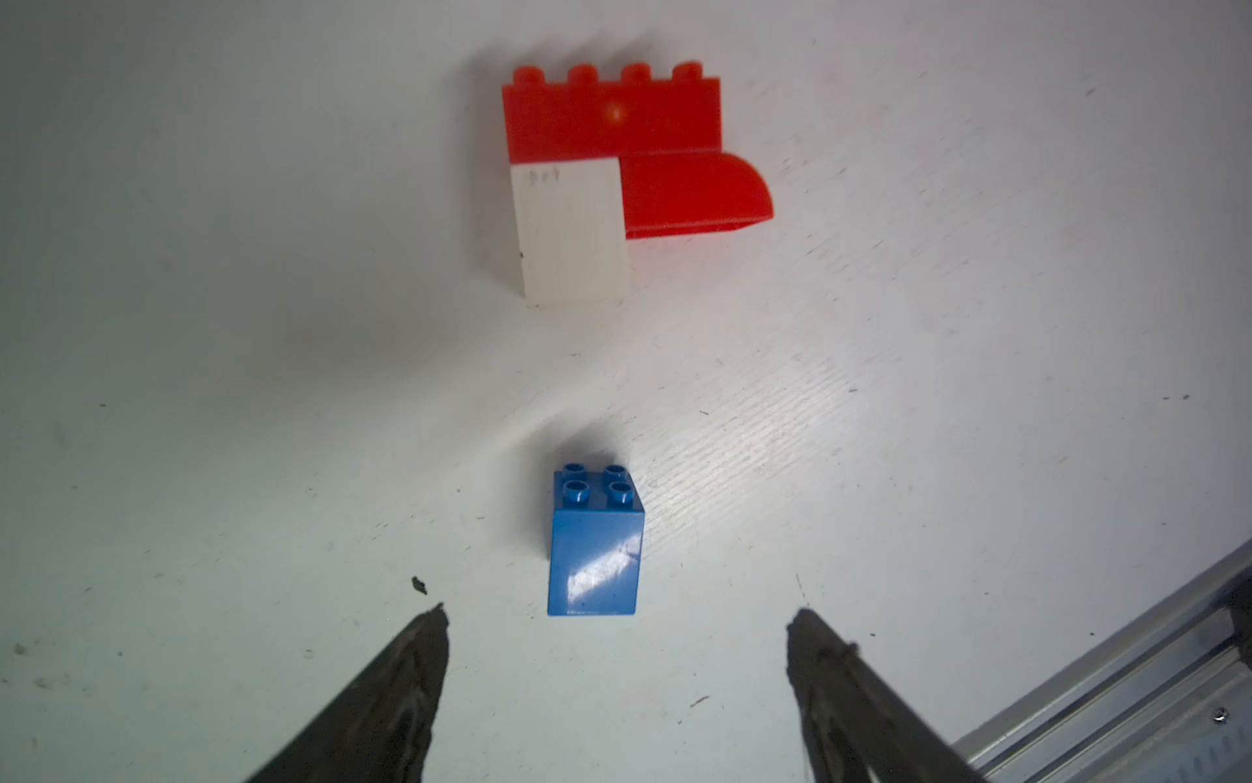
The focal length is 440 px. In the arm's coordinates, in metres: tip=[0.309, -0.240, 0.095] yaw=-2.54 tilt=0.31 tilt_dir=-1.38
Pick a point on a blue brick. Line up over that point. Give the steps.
Blue brick: at (595, 543)
Going straight down, the gripper lands at: (599, 516)
Error right in the picture ~ -0.002 m
Error up in the picture ~ -0.010 m
Picture right, in the arm's axes = (cos(yaw), sin(yaw)) = (cos(-2.54), sin(-2.54)) = (-0.824, -0.566)
Picture up, in the arm's axes = (-sin(yaw), cos(yaw)) = (0.566, -0.824)
Move = error right * picture right + error up * picture up = -0.002 * (-0.824, -0.566) + (-0.010) * (0.566, -0.824) = (-0.004, 0.009) m
Target = tip + move = (0.309, -0.240) + (-0.004, 0.009) = (0.305, -0.231) m
Distance to move = sqrt((-0.004)**2 + 0.009**2) = 0.010 m
Lined up already (within 0.02 m)? 0.010 < 0.02, so yes
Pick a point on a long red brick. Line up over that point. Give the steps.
Long red brick: at (611, 119)
Going straight down, the gripper lands at: (599, 516)
Error right in the picture ~ 0.005 m
Error up in the picture ~ 0.115 m
Picture right, in the arm's axes = (cos(yaw), sin(yaw)) = (cos(-2.54), sin(-2.54)) = (-0.824, -0.566)
Picture up, in the arm's axes = (-sin(yaw), cos(yaw)) = (0.566, -0.824)
Move = error right * picture right + error up * picture up = 0.005 * (-0.824, -0.566) + 0.115 * (0.566, -0.824) = (0.061, -0.098) m
Target = tip + move = (0.309, -0.240) + (0.061, -0.098) = (0.370, -0.338) m
Distance to move = sqrt(0.061**2 + (-0.098)**2) = 0.115 m
Lined up already (within 0.02 m)? 0.115 >= 0.02, so no
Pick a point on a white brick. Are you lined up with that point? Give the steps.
White brick: at (568, 233)
Going straight down, the gripper lands at: (599, 516)
Error right in the picture ~ -0.009 m
Error up in the picture ~ 0.085 m
Picture right, in the arm's axes = (cos(yaw), sin(yaw)) = (cos(-2.54), sin(-2.54)) = (-0.824, -0.566)
Picture up, in the arm's axes = (-sin(yaw), cos(yaw)) = (0.566, -0.824)
Move = error right * picture right + error up * picture up = -0.009 * (-0.824, -0.566) + 0.085 * (0.566, -0.824) = (0.056, -0.065) m
Target = tip + move = (0.309, -0.240) + (0.056, -0.065) = (0.365, -0.305) m
Distance to move = sqrt(0.056**2 + (-0.065)**2) = 0.086 m
Lined up (within 0.02 m)? 0.086 >= 0.02, so no
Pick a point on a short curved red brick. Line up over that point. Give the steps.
Short curved red brick: at (692, 197)
Going straight down, the gripper lands at: (599, 516)
Error right in the picture ~ 0.030 m
Error up in the picture ~ 0.096 m
Picture right, in the arm's axes = (cos(yaw), sin(yaw)) = (cos(-2.54), sin(-2.54)) = (-0.824, -0.566)
Picture up, in the arm's axes = (-sin(yaw), cos(yaw)) = (0.566, -0.824)
Move = error right * picture right + error up * picture up = 0.030 * (-0.824, -0.566) + 0.096 * (0.566, -0.824) = (0.030, -0.096) m
Target = tip + move = (0.309, -0.240) + (0.030, -0.096) = (0.339, -0.336) m
Distance to move = sqrt(0.030**2 + (-0.096)**2) = 0.101 m
Lined up already (within 0.02 m)? 0.101 >= 0.02, so no
